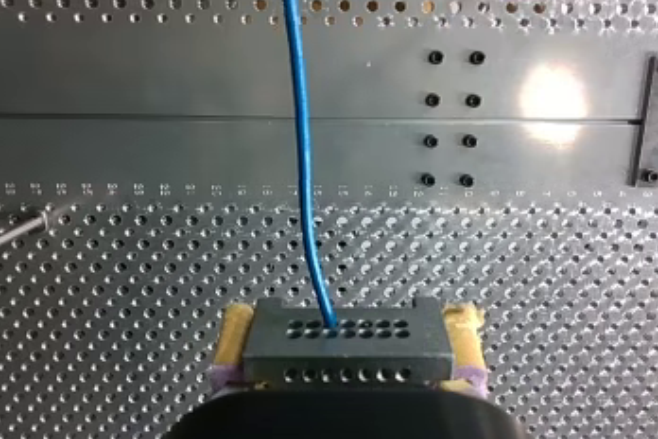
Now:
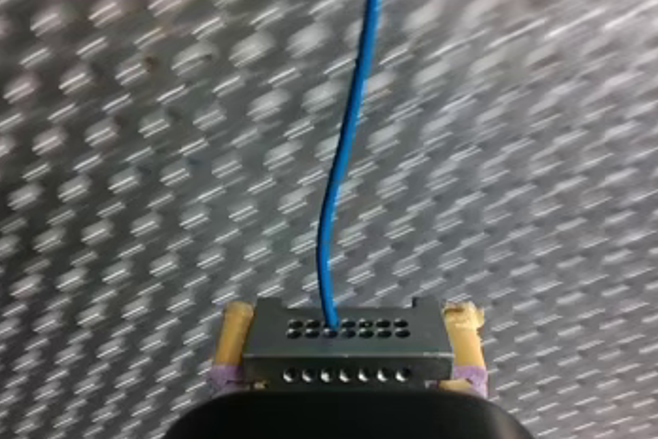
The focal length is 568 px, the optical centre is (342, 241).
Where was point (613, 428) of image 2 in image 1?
out of view
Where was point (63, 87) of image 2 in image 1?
[384, 246]
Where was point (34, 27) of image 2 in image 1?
[384, 222]
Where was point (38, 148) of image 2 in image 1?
[363, 268]
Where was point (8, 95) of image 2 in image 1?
[361, 245]
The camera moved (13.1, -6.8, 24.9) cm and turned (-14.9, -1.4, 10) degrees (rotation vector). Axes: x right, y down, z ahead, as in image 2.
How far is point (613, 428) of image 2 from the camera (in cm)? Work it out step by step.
Match in image 1: out of view, so can't triangulate
Estimated depth ~ 30.4 cm
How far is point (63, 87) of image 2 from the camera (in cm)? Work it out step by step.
Match in image 1: (384, 246)
Lens distortion: small
Corrected for the turn = (384, 246) rotated by (14.9, 1.4, -10) degrees = (387, 87)
Shift in x = 387 - 63 = 324 px
Pixels from centre = 387 - 342 = 45 px
Depth = (focal length * move right - pixels from centre * move ahead) / shift = (568 * 13.1 - 45 * 24.9) / 324 = (7440.8 - 1120.5) / 324 = 6320.3 / 324 = 19.5 cm
